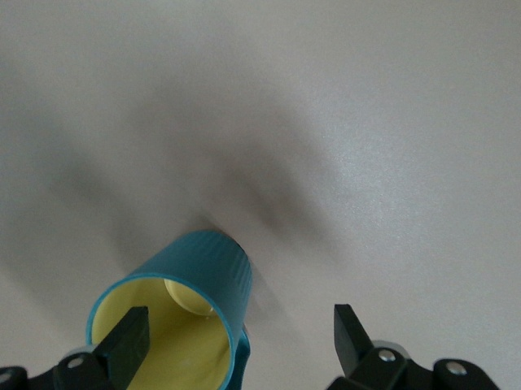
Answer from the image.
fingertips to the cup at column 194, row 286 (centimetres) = 2.8
